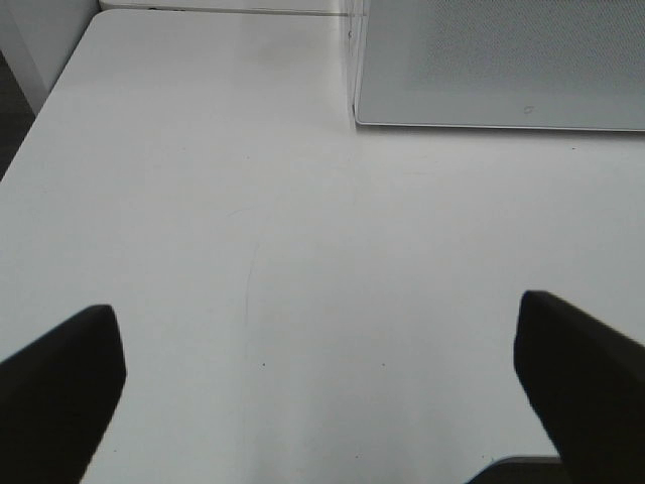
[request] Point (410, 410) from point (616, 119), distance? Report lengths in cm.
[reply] 39.5 centimetres.
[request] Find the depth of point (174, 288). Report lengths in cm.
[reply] 40.7 centimetres.
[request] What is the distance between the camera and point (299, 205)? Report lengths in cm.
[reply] 47.0 centimetres.
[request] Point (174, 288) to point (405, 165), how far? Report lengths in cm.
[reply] 25.5 centimetres.
